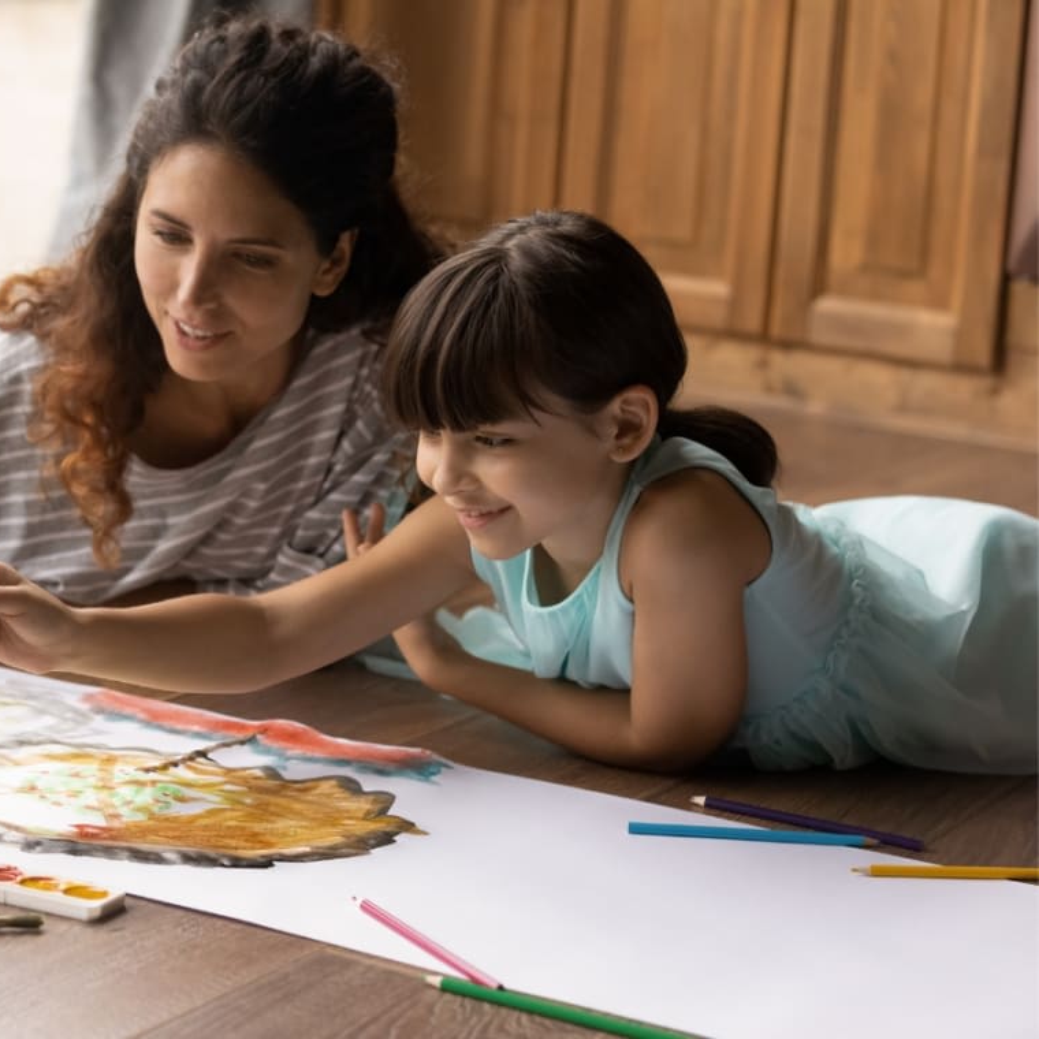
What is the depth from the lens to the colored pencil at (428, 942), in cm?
256.4
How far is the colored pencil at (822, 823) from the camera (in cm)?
286.0
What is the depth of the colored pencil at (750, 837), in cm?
279.2
